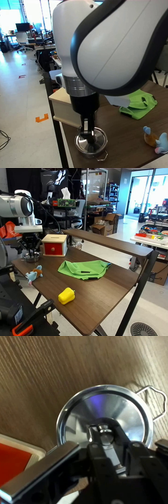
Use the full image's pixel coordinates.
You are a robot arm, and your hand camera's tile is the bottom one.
distance camera to the silver lid seen at column 81, row 410 ... 0.19 m
point column 73, row 414 distance from lens ... 0.19 m
point column 22, row 431 distance to camera ... 0.22 m
Distance (point column 163, row 481, the silver lid seen at column 81, row 410) ... 0.12 m
distance from camera to point column 163, row 481 ... 0.09 m
